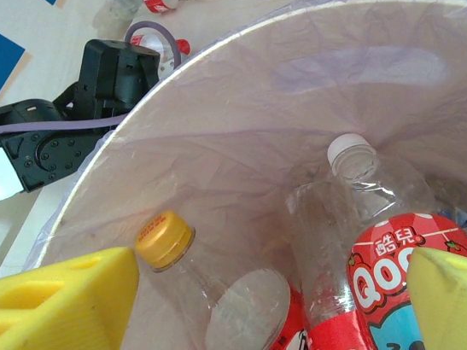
Imagine someone sliding the yellow cap located at (164, 239) over to the bin located at (426, 68). Right or left, in the image?
Right
With the yellow cap located at (164, 239) as reference, answer right or left: where is the white cap located at (344, 141) in the image?
Right
Which is it for the white cap located at (344, 141) to reach the bin located at (426, 68): farther from the camera, or closer to it?
Closer
Which direction on screen, down or up, brings the bin located at (426, 68) to the white cap located at (344, 141)?
Down
In this photo, would you say the yellow cap located at (164, 239) is down or up from the white cap located at (344, 141)?
Down
